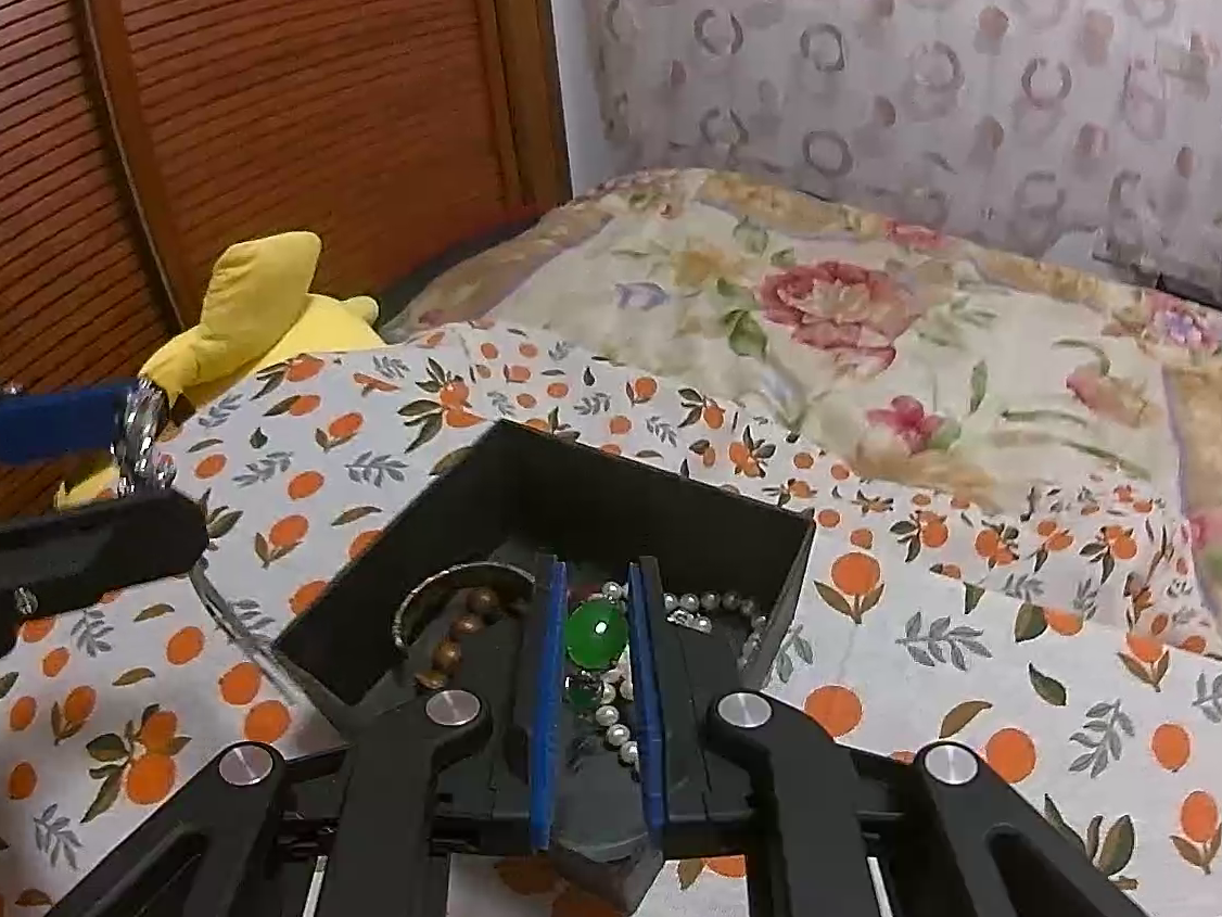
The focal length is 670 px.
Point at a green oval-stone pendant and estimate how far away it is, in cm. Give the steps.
Location: (597, 634)
Edges: (596, 599), (596, 671)
Size in the image = 671 - 599 = 72 px
Real size: about 1.4 cm
Distance = focal length * real size / size in the image = 670 * 1.4 / 72 = 13.0 cm
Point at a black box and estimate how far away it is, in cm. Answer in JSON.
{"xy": [524, 493], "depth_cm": 26.7}
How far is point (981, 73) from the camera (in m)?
1.411
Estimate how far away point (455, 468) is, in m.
0.242
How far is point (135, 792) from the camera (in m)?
0.186
